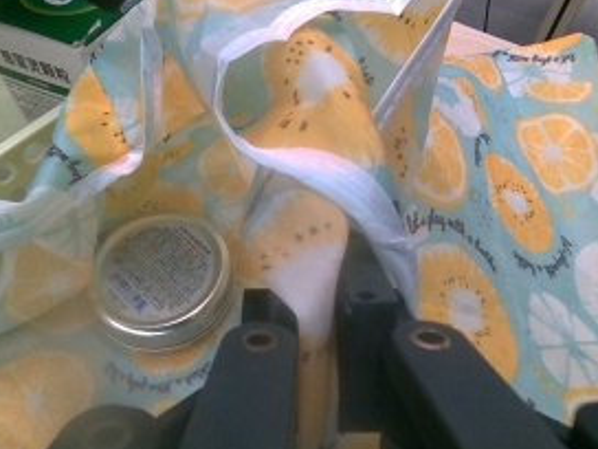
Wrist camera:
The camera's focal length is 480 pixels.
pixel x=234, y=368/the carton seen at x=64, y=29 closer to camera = pixel x=234, y=368
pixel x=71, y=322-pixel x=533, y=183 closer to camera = pixel x=71, y=322
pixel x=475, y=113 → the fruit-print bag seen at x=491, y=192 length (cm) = 5
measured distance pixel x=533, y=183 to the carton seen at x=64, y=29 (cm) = 25
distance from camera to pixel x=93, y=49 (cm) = 24
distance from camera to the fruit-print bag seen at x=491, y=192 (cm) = 24
